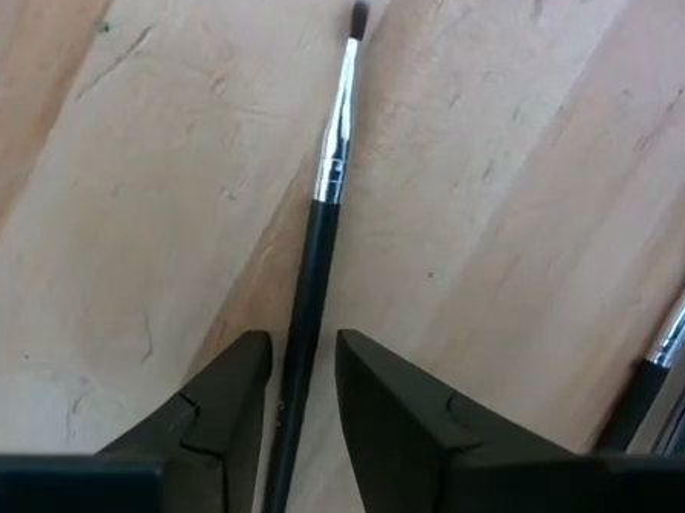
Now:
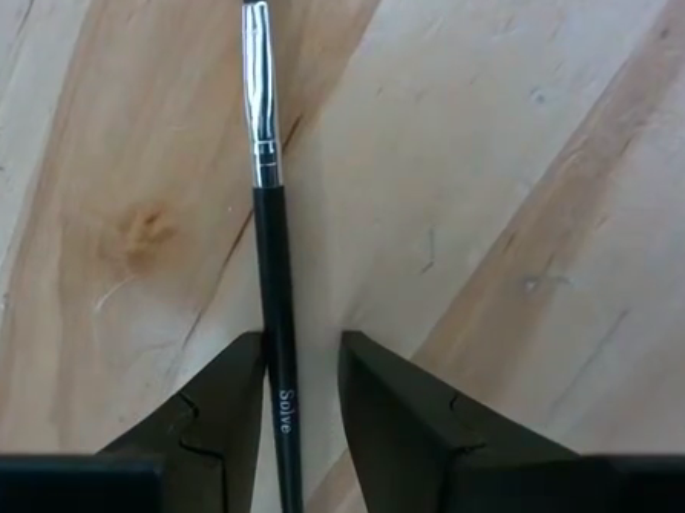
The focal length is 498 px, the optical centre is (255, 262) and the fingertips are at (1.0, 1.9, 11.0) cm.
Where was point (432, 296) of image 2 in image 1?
[157, 382]
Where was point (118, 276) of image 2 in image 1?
out of view
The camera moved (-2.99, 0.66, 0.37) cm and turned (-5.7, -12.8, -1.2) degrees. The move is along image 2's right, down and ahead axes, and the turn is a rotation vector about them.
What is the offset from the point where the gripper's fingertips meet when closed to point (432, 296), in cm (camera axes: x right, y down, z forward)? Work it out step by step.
Same point in image 1: (157, 382)
Lens distortion: small
Without the rotation = (157, 382) rotated by (5.7, 12.8, 1.2) degrees = (268, 328)
Shift in x = 268 − 432 = -164 px
Pixels from centre = 268 − 255 = 13 px
Depth = (focal length × move right − pixels from centre × move ahead) / shift = (498 × (-2.99) − 13 × 0.37) / (-164) = (-1489.02 − 4.81) / (-164) = -1493.83 / (-164) = 9.1 cm
Right of the camera = (x − centre x) × depth / focal length = (432 − 255) × 9.1 / 498 = 3.2 cm
Down from the camera = (y − centre y) × depth / focal length = (296 − 262) × 9.1 / 498 = 0.6 cm
Offset = (right, down, depth) − fingertips = (3.2, 0.6, 9.1) − (1.0, 1.9, 11.0) = (2.2, -1.3, -1.9) cm
Would closing now pinch that exact spot? no
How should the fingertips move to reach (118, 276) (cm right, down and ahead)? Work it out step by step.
Same point in image 1: out of view, so can't triangulate
Depth by eye ≈ 9.1 cm
Right of the camera = (x − centre x) × depth / focal length = (118 − 255) × 9.1 / 498 = -2.5 cm
Down from the camera = (y − centre y) × depth / focal length = (276 − 262) × 9.1 / 498 = 0.3 cm
Offset = (right, down, depth) − fingertips = (-2.5, 0.3, 9.1) − (1.0, 1.9, 11.0) = (-3.5, -1.6, -1.9) cm
Would closing now pinch that exact spot? no
